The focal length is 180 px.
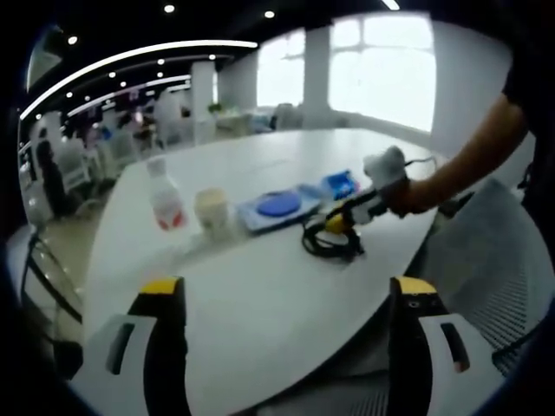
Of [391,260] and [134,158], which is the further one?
[134,158]

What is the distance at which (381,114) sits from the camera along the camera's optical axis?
2145 mm

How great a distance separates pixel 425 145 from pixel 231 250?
2545 mm

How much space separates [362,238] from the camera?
1.130 feet

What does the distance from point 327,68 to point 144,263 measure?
132.54 inches

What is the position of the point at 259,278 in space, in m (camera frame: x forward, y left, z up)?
(0.265, 0.039, -0.115)

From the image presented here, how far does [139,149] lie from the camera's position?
66.91 inches

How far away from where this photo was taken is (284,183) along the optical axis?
557 mm

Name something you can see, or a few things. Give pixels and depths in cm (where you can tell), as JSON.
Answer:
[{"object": "bottle", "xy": [165, 198], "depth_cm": 23.7}, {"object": "table", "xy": [260, 295], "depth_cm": 23.9}, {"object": "mesh chair", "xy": [494, 260]}, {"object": "coil", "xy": [328, 247], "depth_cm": 32.2}]

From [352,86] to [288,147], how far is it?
2278 millimetres

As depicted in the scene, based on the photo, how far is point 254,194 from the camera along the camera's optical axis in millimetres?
493

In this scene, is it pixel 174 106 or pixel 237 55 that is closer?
pixel 174 106

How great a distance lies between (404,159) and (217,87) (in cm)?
689.2

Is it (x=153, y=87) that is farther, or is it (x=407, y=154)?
(x=153, y=87)

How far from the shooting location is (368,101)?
2204 millimetres

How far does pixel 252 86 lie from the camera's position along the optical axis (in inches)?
164.27

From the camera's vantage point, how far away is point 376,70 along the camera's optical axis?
187.2 cm

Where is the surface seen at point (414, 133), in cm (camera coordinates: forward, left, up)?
(184.4, -169.9, 91.1)
